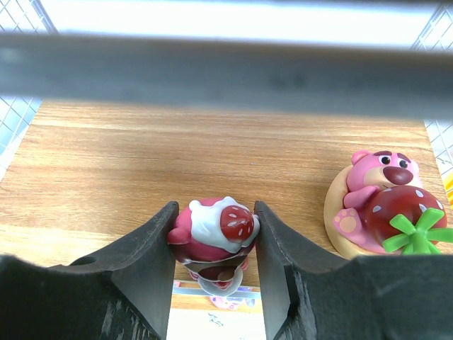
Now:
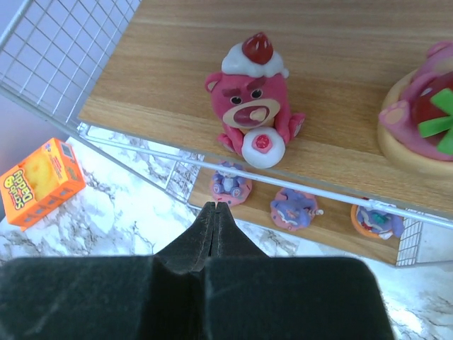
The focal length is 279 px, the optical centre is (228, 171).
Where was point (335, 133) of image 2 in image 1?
hidden
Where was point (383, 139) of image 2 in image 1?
[336, 238]
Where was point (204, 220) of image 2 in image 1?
on the gripper
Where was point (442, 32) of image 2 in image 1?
[346, 132]
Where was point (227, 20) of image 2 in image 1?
[153, 122]
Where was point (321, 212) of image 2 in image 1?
hidden
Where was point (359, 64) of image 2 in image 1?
[292, 164]
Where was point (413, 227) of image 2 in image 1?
hidden
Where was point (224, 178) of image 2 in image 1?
hidden
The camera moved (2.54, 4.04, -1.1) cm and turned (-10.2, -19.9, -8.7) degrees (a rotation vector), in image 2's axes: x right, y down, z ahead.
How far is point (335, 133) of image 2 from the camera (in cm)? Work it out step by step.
In image 1: hidden, so can't triangulate
Estimated depth ≈ 15.7 cm
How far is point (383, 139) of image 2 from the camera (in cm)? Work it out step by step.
In image 1: (336, 238)
Lens distortion: small
Corrected for the turn = (336, 238) rotated by (10.2, 19.9, 8.7) degrees = (453, 222)
Disparity in y = 222 - 139 = 83 px
Pixels from centre = 222 - 171 = 51 px
Depth = (focal length × move down - pixels from centre × move ahead) / disparity = (279 × 4.04 - 51 × (-1.1)) / 83 = (1127.16 - (-56.1)) / 83 = 1183.26 / 83 = 14.3 cm
